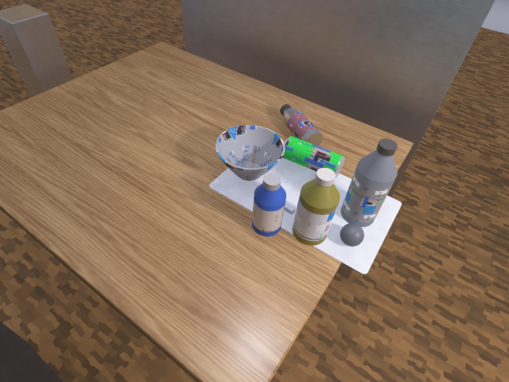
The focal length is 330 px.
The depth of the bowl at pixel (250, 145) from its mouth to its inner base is 6.9 cm.
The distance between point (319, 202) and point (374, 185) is 10.9 cm.
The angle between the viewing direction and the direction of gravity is 43 deg.
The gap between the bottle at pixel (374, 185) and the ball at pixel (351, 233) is 2.0 cm.
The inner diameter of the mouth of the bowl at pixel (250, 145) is 13.6 cm.
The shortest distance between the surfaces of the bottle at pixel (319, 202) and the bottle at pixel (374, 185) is 4.6 cm.
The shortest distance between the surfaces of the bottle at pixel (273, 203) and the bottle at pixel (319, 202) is 2.2 cm.
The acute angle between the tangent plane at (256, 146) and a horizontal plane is 58 deg.
